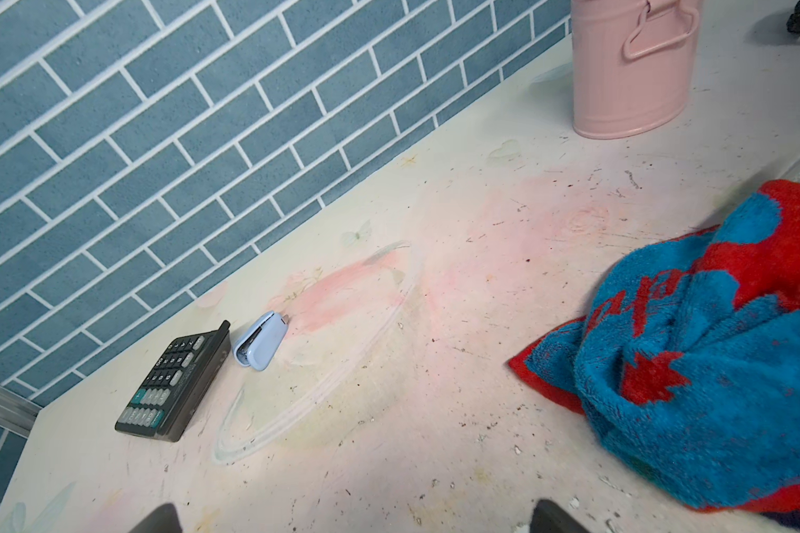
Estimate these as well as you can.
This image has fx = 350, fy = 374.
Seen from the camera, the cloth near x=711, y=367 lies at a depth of 15 cm.
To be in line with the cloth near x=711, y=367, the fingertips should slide 15 cm right.
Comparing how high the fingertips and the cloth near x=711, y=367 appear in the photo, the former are lower.
